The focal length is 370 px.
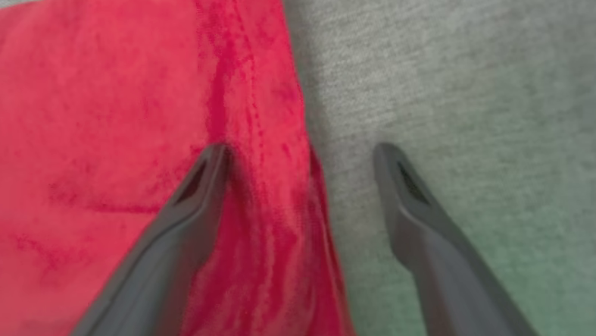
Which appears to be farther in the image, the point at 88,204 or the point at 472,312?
the point at 88,204

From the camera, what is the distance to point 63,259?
0.123 meters

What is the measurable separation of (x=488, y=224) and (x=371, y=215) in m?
0.027

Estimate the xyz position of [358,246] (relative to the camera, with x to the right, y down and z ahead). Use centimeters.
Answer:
(1.6, 2.0, 9.8)

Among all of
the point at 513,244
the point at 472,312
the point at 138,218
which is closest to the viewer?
the point at 472,312

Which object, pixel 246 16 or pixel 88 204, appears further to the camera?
pixel 88 204

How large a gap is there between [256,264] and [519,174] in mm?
68

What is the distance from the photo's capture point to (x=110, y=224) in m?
0.115

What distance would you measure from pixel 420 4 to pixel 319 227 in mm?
61

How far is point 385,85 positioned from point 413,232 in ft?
0.118

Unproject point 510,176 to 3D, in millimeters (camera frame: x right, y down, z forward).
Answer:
(49, 2, 85)

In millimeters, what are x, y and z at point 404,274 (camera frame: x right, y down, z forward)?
(27, 27, 96)

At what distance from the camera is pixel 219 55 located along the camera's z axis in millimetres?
98

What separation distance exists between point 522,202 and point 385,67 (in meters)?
0.044

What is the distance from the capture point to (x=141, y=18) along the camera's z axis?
0.101 meters

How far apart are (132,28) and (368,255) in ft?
0.298

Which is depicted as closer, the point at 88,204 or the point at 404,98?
the point at 404,98

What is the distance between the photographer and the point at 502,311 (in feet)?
0.213

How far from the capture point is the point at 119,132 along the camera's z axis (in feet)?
0.362

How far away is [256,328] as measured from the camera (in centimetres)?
10.1

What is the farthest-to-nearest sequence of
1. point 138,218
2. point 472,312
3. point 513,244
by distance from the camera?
point 138,218, point 513,244, point 472,312

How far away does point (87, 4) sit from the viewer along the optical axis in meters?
0.106

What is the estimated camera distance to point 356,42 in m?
0.092
